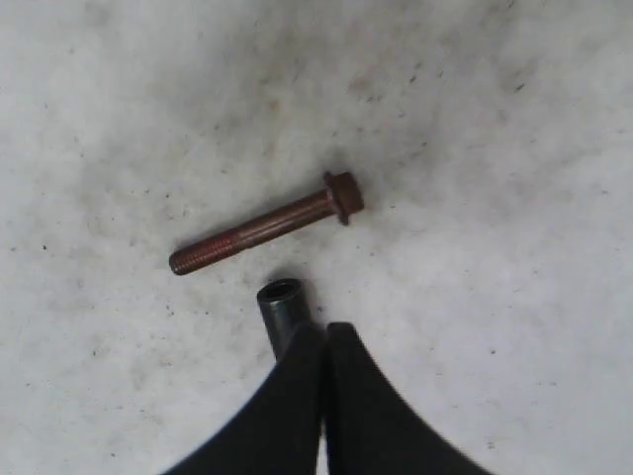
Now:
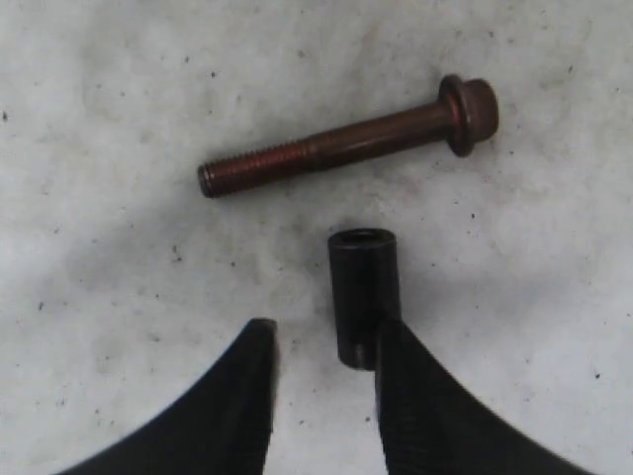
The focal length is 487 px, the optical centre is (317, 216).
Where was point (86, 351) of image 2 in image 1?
[129, 376]
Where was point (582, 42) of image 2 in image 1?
[432, 119]
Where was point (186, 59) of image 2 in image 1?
[148, 190]
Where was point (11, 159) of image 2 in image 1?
[54, 270]
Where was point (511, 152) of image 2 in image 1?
[392, 206]
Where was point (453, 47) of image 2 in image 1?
[332, 143]
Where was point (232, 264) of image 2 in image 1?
[209, 311]
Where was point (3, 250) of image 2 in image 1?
[63, 324]
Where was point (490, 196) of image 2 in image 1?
[384, 238]
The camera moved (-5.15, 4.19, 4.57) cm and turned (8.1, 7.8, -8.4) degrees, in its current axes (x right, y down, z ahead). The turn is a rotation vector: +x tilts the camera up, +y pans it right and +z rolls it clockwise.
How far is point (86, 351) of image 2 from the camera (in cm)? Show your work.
In image 1: (129, 376)
Lens distortion: small
With the camera's turn undone = (129, 376) rotated by (-8.1, -7.8, 8.4) degrees = (4, 432)
Shift in x = 4 − 86 = -82 px
Pixels from centre = 4 − 317 = -313 px
Depth = (focal length × move right − pixels from centre × move ahead) / shift = (487 × (-5.15) − (-313) × 4.57) / (-82) = (-2508.05 − (-1430.41)) / (-82) = -1077.64 / (-82) = 13.1 cm
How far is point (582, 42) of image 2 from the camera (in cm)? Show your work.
In image 1: (432, 119)
Lens distortion: small
With the camera's turn undone = (432, 119) rotated by (-8.1, -7.8, 8.4) degrees = (370, 203)
Shift in x = 370 − 582 = -212 px
Pixels from centre = 370 − 317 = 53 px
Depth = (focal length × move right − pixels from centre × move ahead) / shift = (487 × (-5.15) − 53 × 4.57) / (-212) = (-2508.05 − 242.21) / (-212) = -2750.26 / (-212) = 13.0 cm
